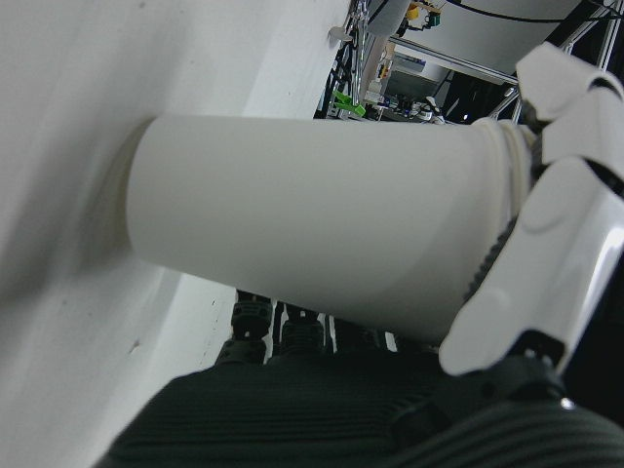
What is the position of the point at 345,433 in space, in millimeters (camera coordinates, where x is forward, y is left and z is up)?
(75, -5, -33)

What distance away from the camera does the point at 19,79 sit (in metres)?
0.09

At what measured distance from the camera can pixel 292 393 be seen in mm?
85

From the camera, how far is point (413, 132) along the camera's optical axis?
0.12m

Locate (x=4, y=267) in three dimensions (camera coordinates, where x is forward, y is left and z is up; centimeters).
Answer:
(10.7, 7.4, -0.7)

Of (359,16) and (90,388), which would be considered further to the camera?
(359,16)

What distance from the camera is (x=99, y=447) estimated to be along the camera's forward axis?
0.21m

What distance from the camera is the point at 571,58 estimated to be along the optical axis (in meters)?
0.10

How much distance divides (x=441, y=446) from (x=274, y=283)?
0.07 metres

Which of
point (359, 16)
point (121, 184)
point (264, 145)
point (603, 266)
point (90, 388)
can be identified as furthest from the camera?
point (359, 16)

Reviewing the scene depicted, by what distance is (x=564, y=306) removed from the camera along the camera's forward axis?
72 millimetres

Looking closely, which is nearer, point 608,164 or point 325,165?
point 608,164

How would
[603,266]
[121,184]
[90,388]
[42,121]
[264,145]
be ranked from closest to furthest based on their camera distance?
1. [603,266]
2. [42,121]
3. [264,145]
4. [121,184]
5. [90,388]

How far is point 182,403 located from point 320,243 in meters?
0.05

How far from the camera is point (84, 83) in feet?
0.37

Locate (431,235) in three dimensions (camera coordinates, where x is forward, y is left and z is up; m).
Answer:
(0.109, -0.028, 0.000)

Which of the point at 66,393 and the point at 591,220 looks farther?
the point at 66,393

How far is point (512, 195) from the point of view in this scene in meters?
0.10

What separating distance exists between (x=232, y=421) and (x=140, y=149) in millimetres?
91

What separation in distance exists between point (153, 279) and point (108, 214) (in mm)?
64

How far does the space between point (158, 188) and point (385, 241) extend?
67 millimetres

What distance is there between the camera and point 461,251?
108 mm

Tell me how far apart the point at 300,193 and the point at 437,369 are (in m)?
0.05
